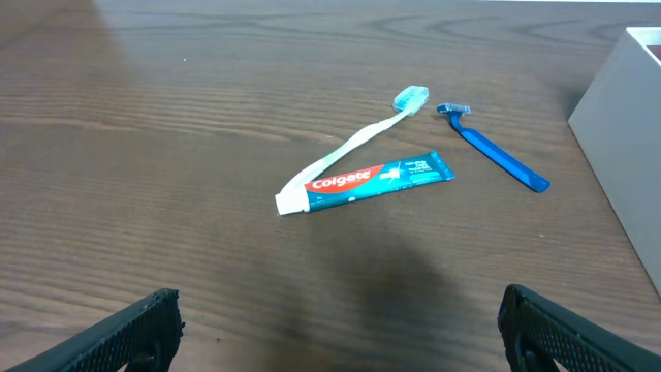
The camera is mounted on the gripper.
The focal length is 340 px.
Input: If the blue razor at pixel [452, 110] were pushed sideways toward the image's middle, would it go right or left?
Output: left
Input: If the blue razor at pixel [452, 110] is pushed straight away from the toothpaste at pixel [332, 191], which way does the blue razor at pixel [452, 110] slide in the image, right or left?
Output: right
